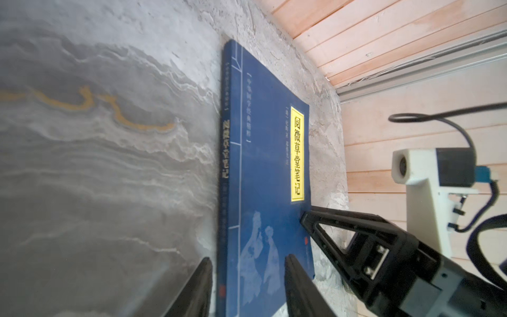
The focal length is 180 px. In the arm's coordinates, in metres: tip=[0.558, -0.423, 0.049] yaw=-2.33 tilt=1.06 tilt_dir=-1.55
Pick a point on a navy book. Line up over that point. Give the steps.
Navy book: pixel (264, 166)
Where the gripper would land: (227, 256)
Gap right in the picture ≈ 0.038 m
Gap up in the picture ≈ 0.055 m
Picture right, in the arm's axes = (cos(yaw), sin(yaw)) = (cos(-2.33), sin(-2.33)) = (-0.688, -0.725)
Picture up, in the arm's axes = (-sin(yaw), cos(yaw)) = (0.725, -0.688)
Move = gap right × picture right + gap up × picture up = 0.038 × (-0.688, -0.725) + 0.055 × (0.725, -0.688) = (0.014, -0.065) m
Target = tip + move = (0.558, -0.423) + (0.014, -0.065) = (0.572, -0.488) m
Distance to move = √(0.014² + (-0.065)²) = 0.066 m
Already lined up (within 0.02 m)? 0.066 ≥ 0.02, so no
